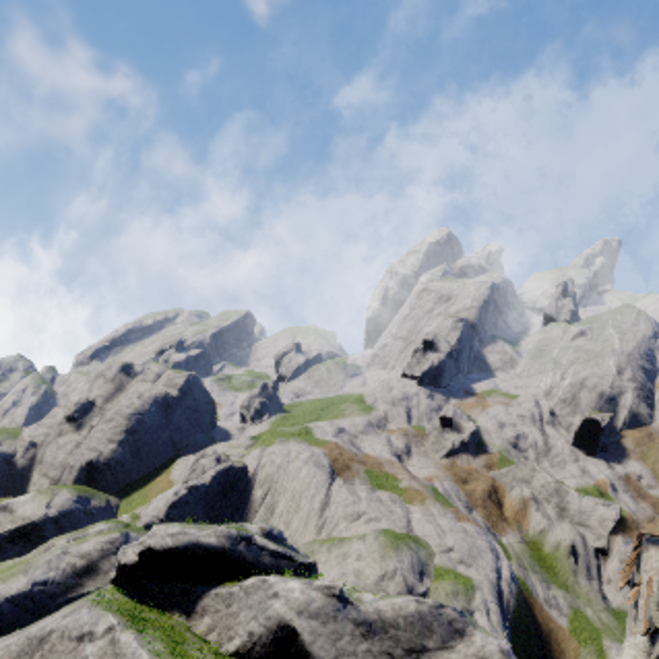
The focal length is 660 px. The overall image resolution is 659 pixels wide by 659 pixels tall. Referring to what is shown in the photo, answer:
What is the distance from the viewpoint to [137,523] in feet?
163

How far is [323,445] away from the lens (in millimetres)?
63004

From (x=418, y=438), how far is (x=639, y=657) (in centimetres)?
4040

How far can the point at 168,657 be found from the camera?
24022mm

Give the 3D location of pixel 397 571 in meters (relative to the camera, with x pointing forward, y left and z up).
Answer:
(43.14, -4.27, -16.19)

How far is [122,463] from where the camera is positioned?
2693 inches

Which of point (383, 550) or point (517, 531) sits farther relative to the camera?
point (517, 531)

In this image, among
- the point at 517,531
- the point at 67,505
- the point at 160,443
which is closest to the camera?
the point at 67,505

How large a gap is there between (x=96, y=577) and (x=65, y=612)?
445 inches

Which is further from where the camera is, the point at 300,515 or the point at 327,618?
the point at 300,515

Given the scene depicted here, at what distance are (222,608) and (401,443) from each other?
47.0m

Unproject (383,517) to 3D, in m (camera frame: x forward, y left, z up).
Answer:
(52.71, -4.00, -15.37)

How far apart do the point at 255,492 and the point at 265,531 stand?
2362cm

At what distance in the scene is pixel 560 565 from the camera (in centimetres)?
6017

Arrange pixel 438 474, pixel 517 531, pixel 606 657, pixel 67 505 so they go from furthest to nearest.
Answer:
pixel 438 474, pixel 517 531, pixel 67 505, pixel 606 657

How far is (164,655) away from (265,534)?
10.3m

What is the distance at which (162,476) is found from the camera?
228ft

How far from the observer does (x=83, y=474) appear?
215ft

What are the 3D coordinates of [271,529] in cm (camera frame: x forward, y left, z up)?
(3423, 322, -1087)

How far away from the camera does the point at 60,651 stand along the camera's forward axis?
25015 millimetres

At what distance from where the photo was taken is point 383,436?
74.1 metres

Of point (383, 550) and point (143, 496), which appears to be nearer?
point (383, 550)

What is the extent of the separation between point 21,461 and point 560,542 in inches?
2146
